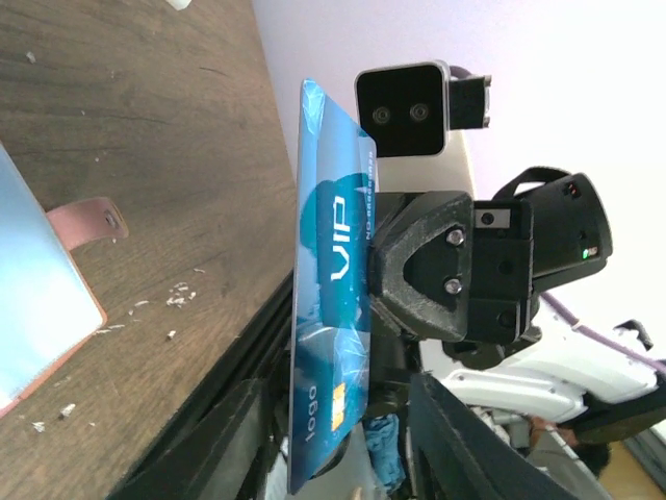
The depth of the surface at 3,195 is 6.7 in.
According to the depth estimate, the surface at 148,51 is 12.4 in from the camera.
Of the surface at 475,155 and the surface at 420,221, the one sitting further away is the surface at 475,155.
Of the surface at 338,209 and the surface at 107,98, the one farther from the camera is the surface at 107,98.
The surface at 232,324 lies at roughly 14.7 in from the camera.
